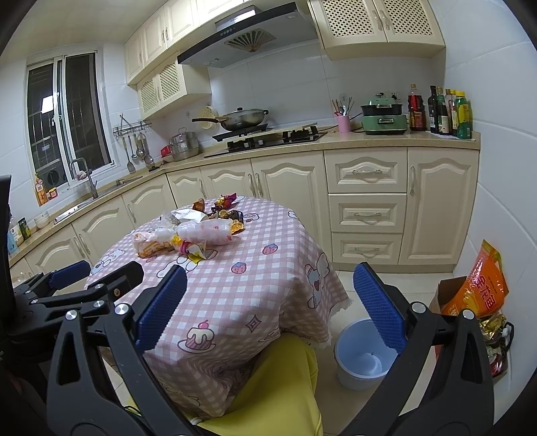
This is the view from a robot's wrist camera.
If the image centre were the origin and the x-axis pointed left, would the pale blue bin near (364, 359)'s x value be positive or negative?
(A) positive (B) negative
(B) negative
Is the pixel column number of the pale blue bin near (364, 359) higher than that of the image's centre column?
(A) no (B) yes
(B) yes
